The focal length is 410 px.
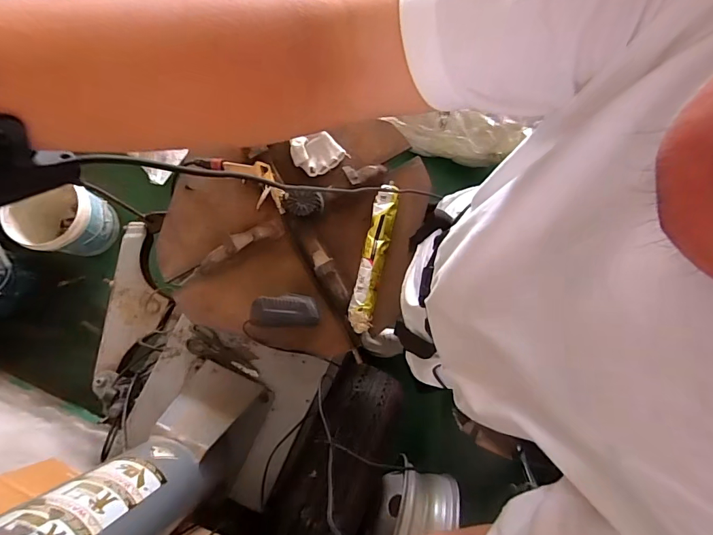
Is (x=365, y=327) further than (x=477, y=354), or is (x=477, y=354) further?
(x=365, y=327)

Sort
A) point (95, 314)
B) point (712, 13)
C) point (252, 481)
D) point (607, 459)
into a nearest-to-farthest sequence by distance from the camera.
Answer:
point (712, 13) < point (607, 459) < point (252, 481) < point (95, 314)

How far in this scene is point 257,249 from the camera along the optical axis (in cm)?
88.1

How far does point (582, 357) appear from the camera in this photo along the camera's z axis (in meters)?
0.28

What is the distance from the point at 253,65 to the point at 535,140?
23.2cm

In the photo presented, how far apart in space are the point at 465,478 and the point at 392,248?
0.92 metres

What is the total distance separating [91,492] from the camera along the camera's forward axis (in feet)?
1.79

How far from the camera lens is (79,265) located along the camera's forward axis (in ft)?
5.19

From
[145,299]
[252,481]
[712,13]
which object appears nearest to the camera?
[712,13]

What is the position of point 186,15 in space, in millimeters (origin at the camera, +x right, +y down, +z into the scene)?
(-78, -115, 188)

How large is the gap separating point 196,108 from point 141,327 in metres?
1.22

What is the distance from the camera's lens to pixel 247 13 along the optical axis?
0.20m

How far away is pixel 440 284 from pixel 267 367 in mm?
691

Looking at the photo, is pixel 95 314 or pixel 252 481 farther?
pixel 95 314

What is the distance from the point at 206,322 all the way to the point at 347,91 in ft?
2.45

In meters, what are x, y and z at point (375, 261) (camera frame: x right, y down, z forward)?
(0.041, -0.014, 0.869)

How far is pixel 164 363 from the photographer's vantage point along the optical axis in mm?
1051

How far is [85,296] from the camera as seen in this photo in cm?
164.7

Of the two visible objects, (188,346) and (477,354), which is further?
(188,346)

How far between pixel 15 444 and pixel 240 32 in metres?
1.45

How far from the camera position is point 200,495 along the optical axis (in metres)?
0.83

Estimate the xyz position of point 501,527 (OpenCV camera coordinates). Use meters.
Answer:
(0.117, 0.209, 0.332)

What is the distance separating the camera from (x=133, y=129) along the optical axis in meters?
0.20
